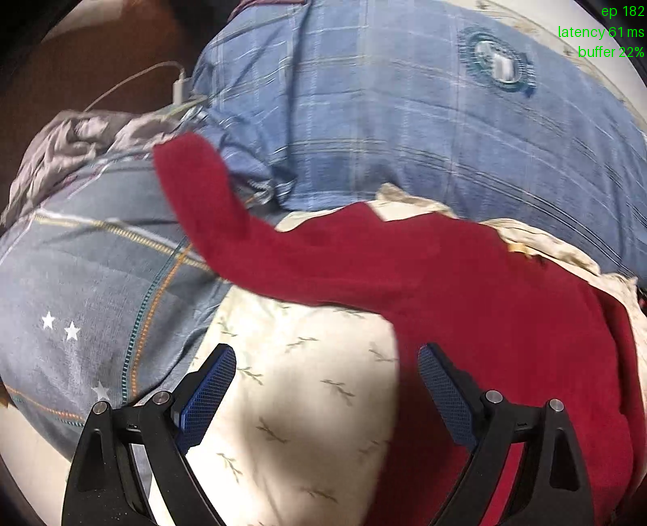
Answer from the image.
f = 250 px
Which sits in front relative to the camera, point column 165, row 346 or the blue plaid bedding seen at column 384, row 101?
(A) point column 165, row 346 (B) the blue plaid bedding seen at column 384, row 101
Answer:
(A)
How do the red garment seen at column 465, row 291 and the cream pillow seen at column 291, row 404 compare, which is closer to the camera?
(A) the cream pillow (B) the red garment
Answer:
(A)
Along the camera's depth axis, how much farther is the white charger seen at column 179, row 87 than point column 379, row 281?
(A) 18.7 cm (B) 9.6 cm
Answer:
(A)
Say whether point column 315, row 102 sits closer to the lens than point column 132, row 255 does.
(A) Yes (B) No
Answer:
(B)
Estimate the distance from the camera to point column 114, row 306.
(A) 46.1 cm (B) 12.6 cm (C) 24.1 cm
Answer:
(C)
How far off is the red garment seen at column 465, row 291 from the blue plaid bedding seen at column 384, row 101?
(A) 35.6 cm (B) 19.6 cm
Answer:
(A)
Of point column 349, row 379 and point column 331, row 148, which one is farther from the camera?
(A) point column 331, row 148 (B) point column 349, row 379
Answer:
(A)
